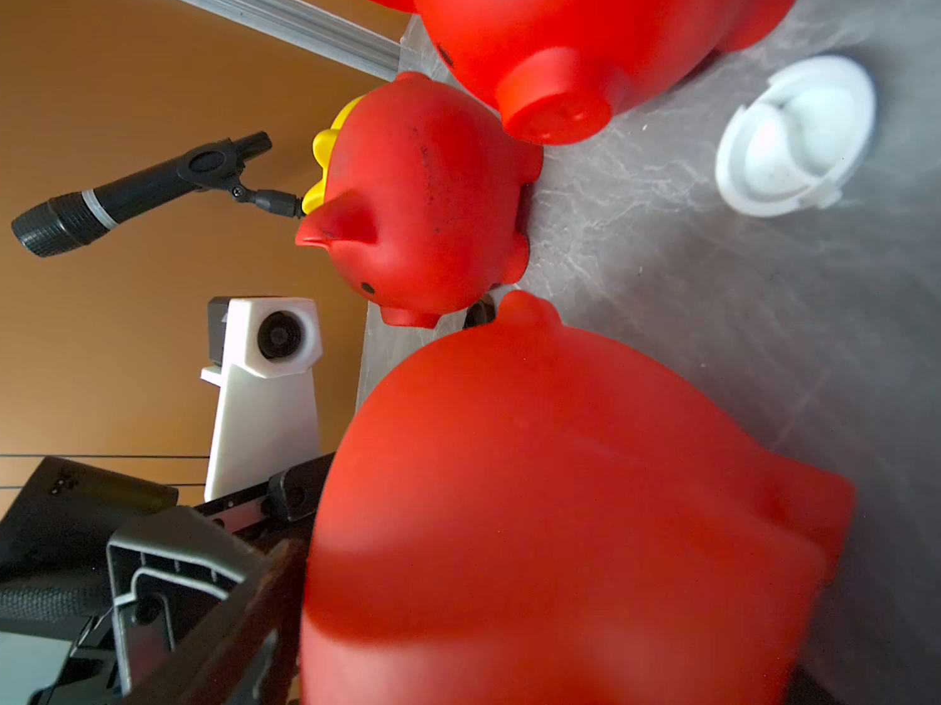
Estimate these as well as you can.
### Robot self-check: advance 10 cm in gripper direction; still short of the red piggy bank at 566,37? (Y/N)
N.

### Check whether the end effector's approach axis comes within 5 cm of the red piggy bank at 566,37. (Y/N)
N.

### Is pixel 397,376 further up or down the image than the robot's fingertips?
Up.

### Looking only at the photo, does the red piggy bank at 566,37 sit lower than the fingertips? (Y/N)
N.

